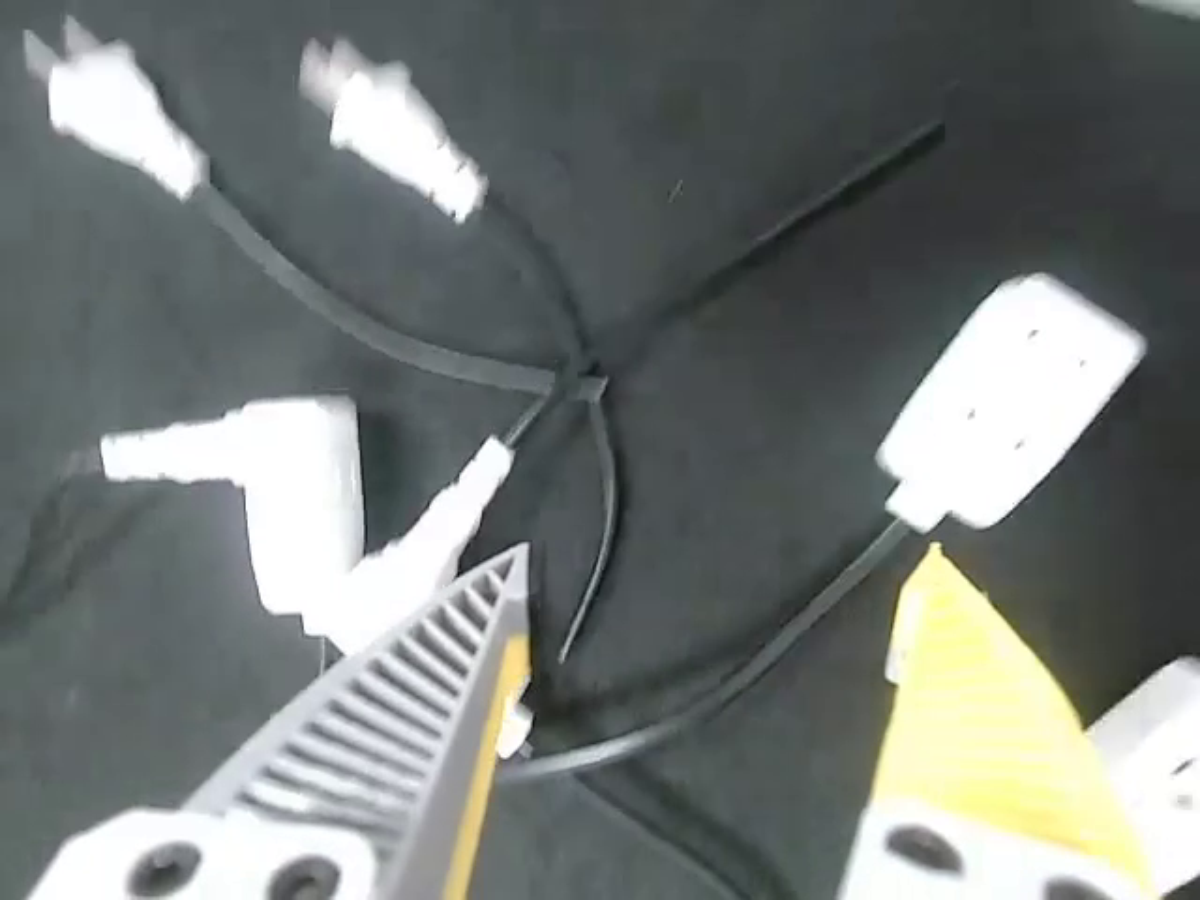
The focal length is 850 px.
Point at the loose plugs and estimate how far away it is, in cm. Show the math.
Position in the image: (396, 135)
Endpoints: (328, 49), (448, 214)
Size in pixels = sqrt((448 - 328)^2 + (214 - 49)^2) = 204 px
Actual size: about 5.5 cm
Depth = focal length * actual size / size in pixels = 850 * 5.5 / 204 = 22.9 cm
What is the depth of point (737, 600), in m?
0.213
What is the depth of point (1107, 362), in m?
0.184
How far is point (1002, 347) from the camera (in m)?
0.190
